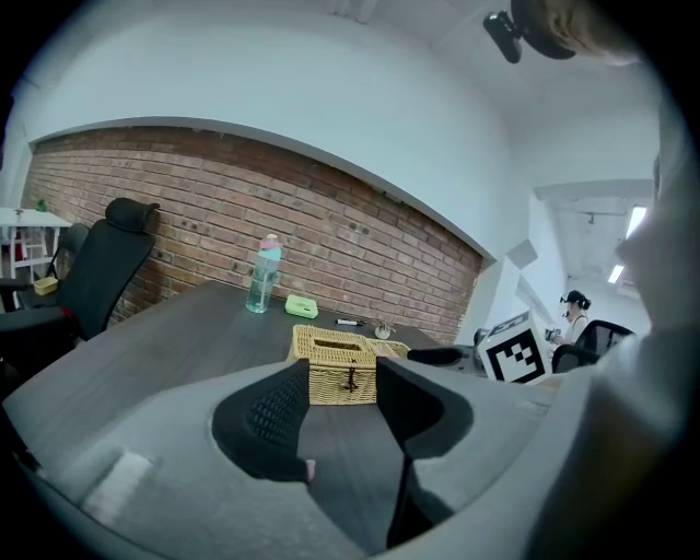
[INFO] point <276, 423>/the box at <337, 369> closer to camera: point <276, 423>
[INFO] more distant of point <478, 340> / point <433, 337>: point <433, 337>
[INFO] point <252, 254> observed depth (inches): 27
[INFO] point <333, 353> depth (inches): 11
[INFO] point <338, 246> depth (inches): 32
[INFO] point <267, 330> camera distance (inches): 18
